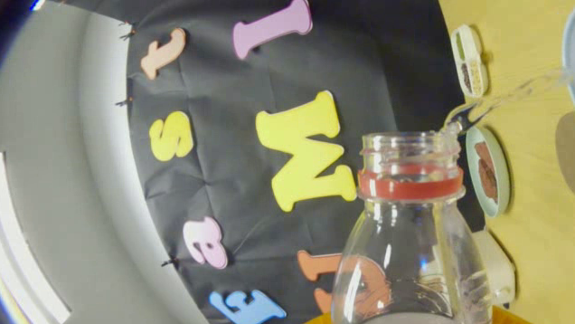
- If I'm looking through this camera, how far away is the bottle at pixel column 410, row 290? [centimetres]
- 7.6 cm
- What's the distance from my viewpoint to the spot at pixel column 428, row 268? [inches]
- 3.0 in
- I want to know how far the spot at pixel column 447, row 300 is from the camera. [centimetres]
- 7.1 cm
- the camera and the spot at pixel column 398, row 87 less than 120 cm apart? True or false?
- True
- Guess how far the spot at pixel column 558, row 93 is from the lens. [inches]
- 7.4 in
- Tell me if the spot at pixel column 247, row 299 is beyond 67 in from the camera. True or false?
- False
